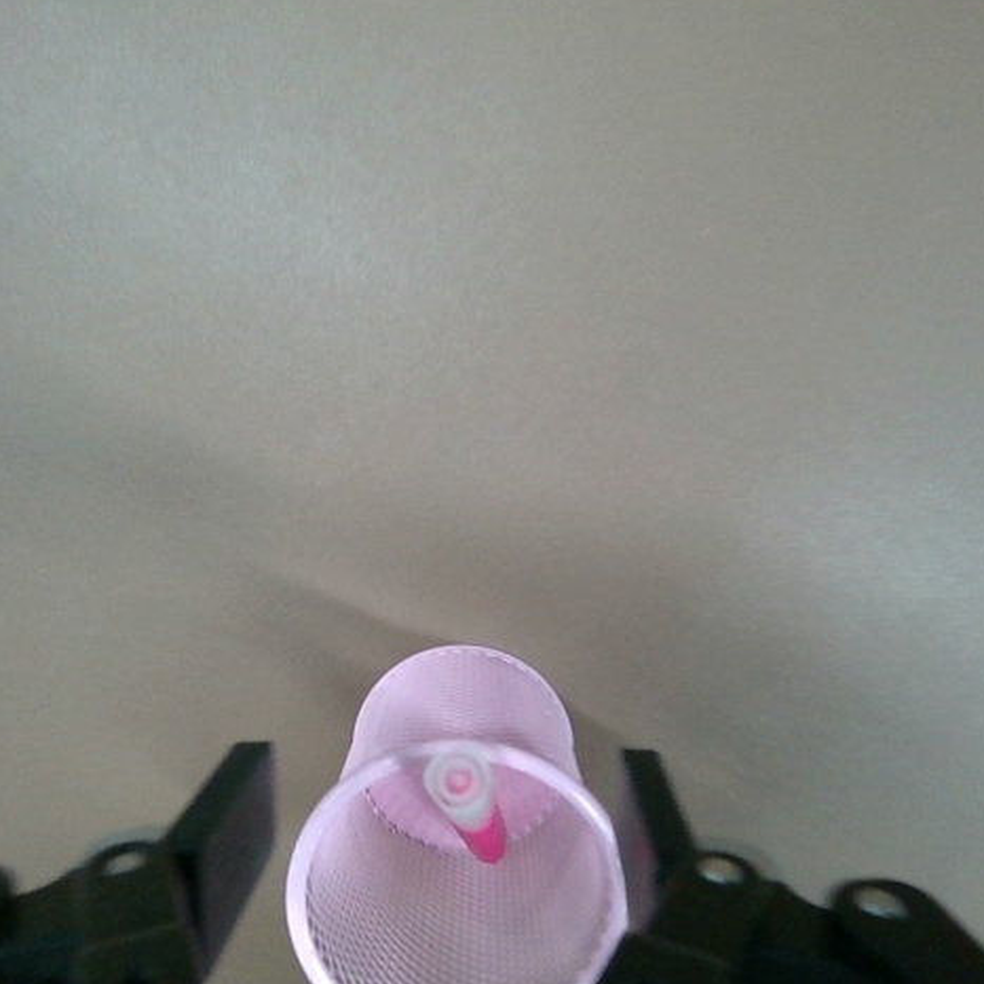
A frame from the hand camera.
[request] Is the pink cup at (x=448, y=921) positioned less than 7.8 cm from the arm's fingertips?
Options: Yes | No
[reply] No
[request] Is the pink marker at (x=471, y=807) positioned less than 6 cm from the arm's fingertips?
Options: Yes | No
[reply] No
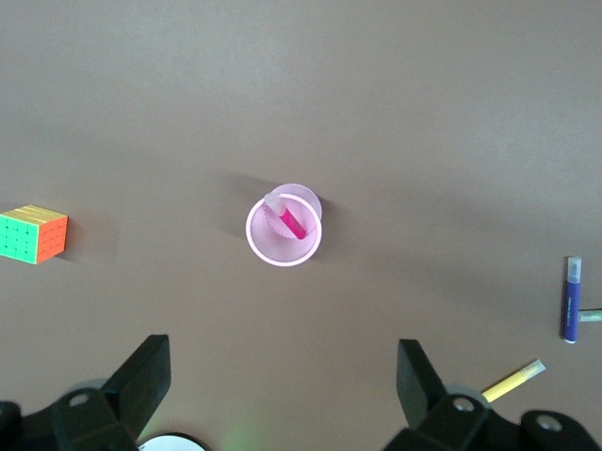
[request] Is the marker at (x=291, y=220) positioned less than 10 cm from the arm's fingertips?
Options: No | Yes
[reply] No
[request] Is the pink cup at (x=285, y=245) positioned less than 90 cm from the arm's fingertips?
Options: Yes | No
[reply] Yes
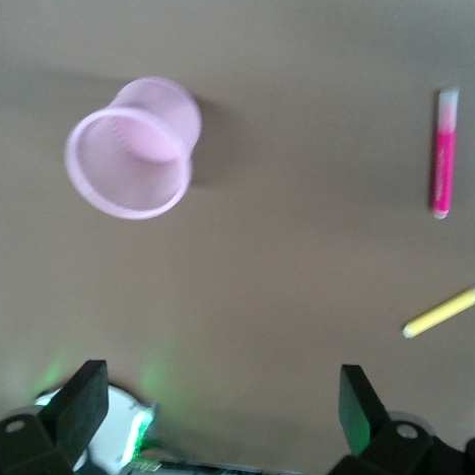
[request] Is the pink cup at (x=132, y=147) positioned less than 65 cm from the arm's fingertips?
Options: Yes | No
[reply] Yes
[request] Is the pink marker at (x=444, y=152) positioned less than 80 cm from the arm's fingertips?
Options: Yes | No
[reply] Yes
